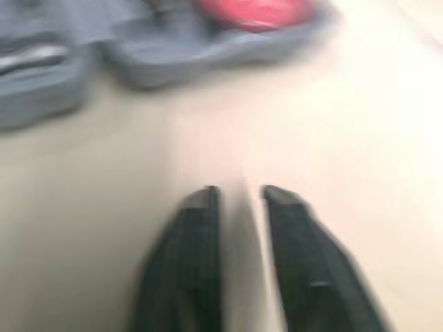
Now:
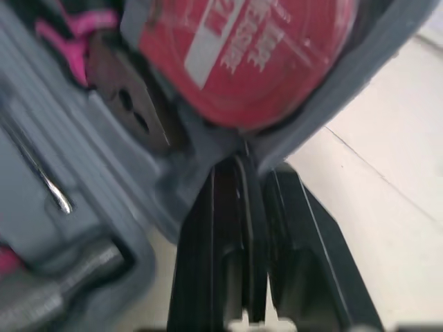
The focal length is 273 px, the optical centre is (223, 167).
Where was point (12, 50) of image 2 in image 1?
out of view
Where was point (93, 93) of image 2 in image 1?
out of view
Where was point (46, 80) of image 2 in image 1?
out of view
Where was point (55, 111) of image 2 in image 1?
out of view
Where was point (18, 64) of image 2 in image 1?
out of view
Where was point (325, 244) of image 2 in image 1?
on the gripper
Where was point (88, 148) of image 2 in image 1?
out of view
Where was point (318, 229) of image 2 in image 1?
on the gripper
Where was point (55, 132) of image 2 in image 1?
out of view
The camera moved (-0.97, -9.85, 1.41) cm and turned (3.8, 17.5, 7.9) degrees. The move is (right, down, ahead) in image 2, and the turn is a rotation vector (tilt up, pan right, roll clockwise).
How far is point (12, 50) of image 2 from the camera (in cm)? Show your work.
Match in image 1: out of view, so can't triangulate
Depth by eye ≈ 11.4 cm
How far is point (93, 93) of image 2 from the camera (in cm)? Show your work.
Match in image 1: out of view, so can't triangulate
Depth by eye ≈ 10.9 cm
